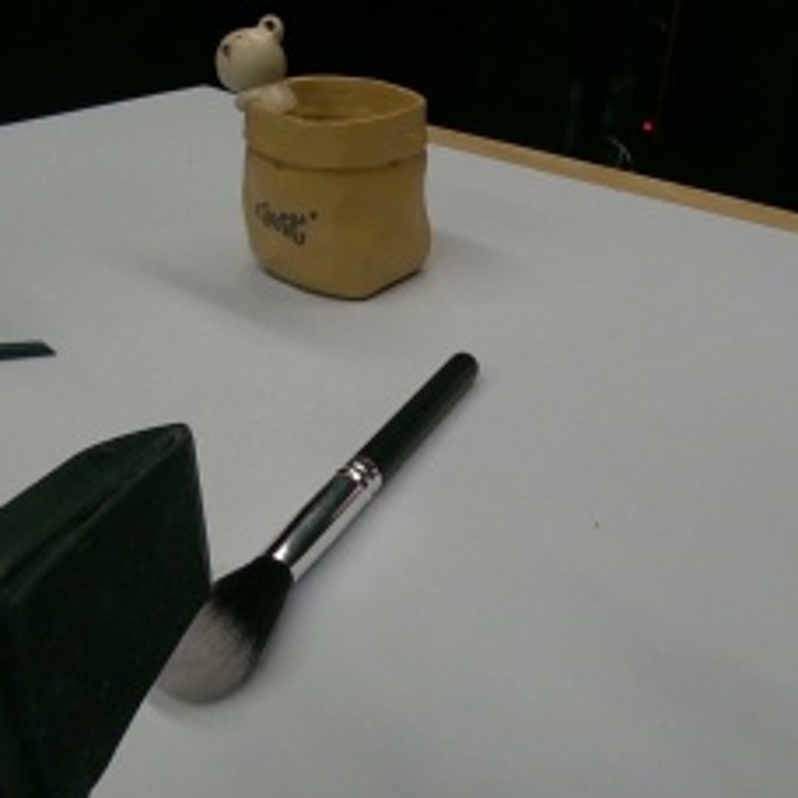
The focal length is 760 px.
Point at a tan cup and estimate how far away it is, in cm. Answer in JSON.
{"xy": [334, 152], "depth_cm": 29.6}
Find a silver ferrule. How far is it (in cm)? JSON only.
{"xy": [351, 488], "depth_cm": 21.7}
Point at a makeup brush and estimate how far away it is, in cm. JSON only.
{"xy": [215, 656], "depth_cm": 16.6}
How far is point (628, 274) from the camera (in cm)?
36.8
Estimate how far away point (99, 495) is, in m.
0.07
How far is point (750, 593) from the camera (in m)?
0.20
